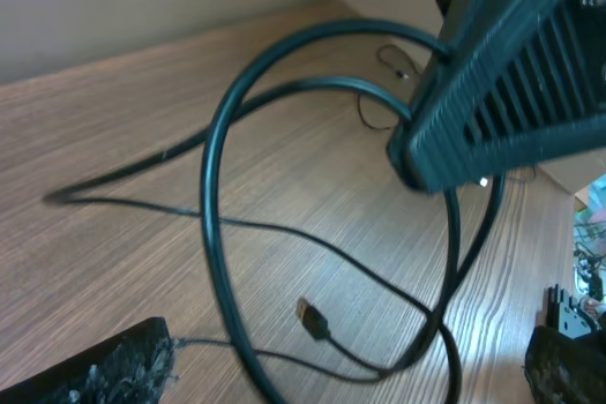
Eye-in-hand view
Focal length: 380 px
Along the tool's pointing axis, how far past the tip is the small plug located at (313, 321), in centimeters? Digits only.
24.4
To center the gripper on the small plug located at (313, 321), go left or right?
left
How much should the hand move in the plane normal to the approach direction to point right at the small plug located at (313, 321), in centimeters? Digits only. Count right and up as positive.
-4.4, -22.0
